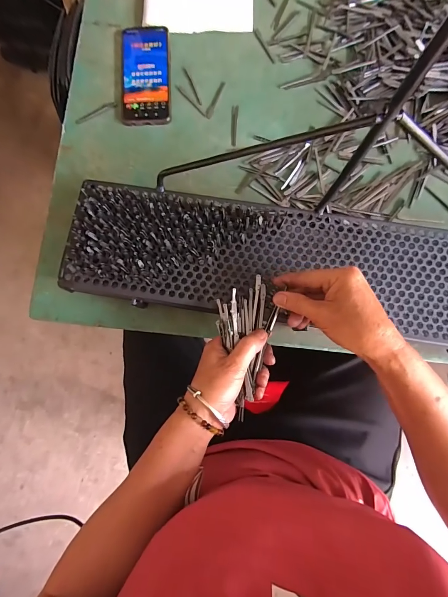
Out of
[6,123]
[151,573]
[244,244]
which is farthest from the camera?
[6,123]

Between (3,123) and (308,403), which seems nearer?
(308,403)

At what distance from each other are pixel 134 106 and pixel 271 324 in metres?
0.398

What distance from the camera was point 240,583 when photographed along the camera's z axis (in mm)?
203

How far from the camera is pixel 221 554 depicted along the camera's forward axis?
0.220 meters

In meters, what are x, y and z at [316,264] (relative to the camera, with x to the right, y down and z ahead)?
(0.114, -0.042, 0.368)

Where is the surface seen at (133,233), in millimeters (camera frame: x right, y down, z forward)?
(-109, -78, 361)

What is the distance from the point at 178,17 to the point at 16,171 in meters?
0.971

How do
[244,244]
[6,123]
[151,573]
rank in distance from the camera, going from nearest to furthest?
[151,573]
[244,244]
[6,123]

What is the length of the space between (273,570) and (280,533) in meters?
0.028

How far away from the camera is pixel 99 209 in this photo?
0.364m

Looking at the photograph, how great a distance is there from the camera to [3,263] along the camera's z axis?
109.4cm

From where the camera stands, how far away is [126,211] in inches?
14.31

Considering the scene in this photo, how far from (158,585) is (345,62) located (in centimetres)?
67.2

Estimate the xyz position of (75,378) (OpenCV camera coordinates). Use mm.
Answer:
(-494, 266, 994)

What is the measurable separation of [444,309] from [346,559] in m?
0.291

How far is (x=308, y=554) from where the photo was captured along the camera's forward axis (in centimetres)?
22.0

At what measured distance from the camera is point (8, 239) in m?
1.117

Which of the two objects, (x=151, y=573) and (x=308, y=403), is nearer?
(x=151, y=573)

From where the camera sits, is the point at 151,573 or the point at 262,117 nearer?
the point at 151,573

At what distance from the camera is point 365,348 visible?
10.66 inches

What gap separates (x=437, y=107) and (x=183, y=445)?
1.937 feet

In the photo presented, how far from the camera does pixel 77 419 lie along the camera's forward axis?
1013 millimetres
